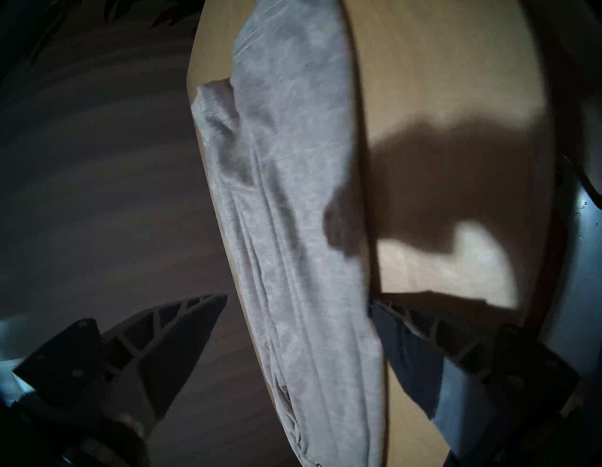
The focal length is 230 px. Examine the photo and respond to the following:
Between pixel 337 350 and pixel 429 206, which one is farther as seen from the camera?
pixel 337 350

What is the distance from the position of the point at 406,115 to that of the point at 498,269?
60 mm

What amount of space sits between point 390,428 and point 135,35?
1316 mm

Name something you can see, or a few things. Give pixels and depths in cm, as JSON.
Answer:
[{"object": "pants", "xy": [303, 260], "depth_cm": 16.4}]

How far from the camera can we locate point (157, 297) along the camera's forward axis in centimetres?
101.1

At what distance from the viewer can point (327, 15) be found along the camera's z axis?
0.086 metres

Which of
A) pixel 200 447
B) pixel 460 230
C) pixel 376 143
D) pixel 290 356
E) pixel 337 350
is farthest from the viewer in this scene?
pixel 200 447

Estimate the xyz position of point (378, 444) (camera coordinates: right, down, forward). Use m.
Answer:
(0.062, 0.164, 0.146)

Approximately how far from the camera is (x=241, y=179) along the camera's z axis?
206 millimetres

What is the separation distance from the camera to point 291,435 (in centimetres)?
50.4

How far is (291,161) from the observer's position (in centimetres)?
15.1

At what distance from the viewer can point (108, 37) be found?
659 millimetres

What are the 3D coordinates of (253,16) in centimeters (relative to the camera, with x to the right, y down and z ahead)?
(-3.0, -14.7, 13.3)

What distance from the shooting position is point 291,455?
1820 millimetres

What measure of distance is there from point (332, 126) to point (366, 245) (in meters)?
0.057

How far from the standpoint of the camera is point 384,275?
109 mm

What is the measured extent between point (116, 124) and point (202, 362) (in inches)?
48.75

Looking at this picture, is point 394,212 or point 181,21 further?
point 181,21
